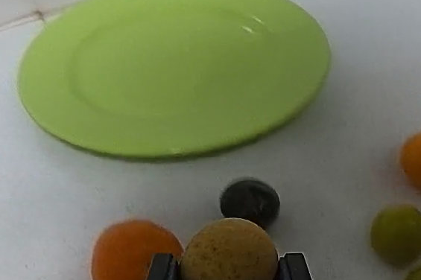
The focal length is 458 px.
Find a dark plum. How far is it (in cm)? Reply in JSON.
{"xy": [248, 200], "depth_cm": 20.9}
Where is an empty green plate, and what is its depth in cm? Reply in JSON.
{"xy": [174, 69], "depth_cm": 31.5}
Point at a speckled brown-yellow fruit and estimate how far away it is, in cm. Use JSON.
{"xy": [228, 269], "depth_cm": 11.0}
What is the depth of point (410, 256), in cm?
19.6
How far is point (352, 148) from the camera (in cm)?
26.4
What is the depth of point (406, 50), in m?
0.34
